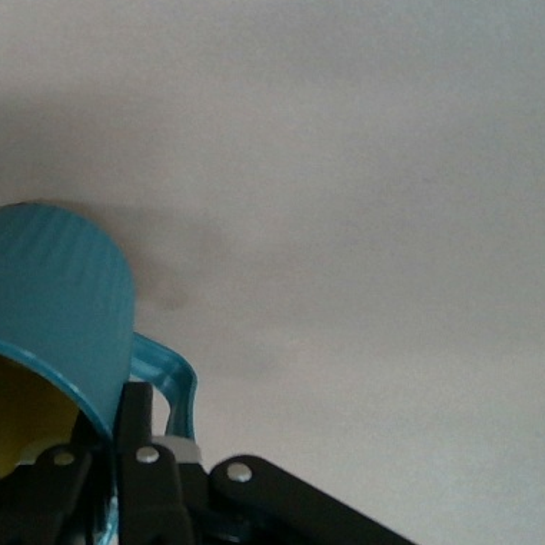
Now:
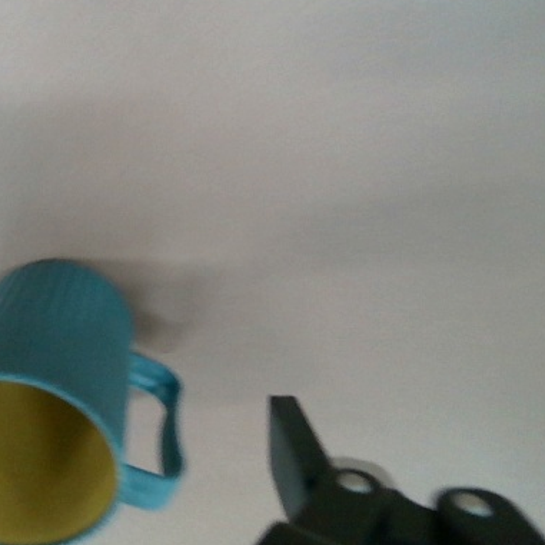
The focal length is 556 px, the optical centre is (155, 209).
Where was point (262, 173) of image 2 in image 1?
[305, 79]
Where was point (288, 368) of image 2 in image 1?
[330, 334]
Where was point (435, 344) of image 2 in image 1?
[513, 300]
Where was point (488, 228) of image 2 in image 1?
out of view
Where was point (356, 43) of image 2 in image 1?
out of view
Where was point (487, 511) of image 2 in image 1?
on the gripper
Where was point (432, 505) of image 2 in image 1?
on the gripper
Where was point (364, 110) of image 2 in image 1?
out of view
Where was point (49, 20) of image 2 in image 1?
out of view
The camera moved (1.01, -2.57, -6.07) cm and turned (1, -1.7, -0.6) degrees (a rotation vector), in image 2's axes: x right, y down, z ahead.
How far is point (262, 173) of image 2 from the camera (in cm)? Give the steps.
Match in image 1: (305, 79)
Lens distortion: small
Corrected for the turn = (305, 79) rotated by (-1, 1.7, 0.6) degrees = (324, 90)
Parallax in y = 90 − 173 = -83 px
Pixels from centre = 90 − 209 = -119 px
Depth = (focal length × move down − pixels from centre × move ahead) / parallax = (556 × (-2.57) − (-119) × (-6.07)) / (-83) = (-1428.92 − 722.33) / (-83) = -2151.25 / (-83) = 25.9 cm
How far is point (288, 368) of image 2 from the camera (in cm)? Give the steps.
Match in image 1: (330, 334)
Lens distortion: small
Corrected for the turn = (330, 334) rotated by (-1, 1.7, 0.6) degrees = (348, 347)
Parallax in x = 348 − 288 = 60 px
Pixels from centre = 348 − 155 = 193 px
Depth = (focal length × move right − pixels from centre × move ahead) / parallax = (556 × 1.01 − 193 × (-6.07)) / 60 = (561.56 − (-1171.51)) / 60 = 1733.07 / 60 = 28.9 cm
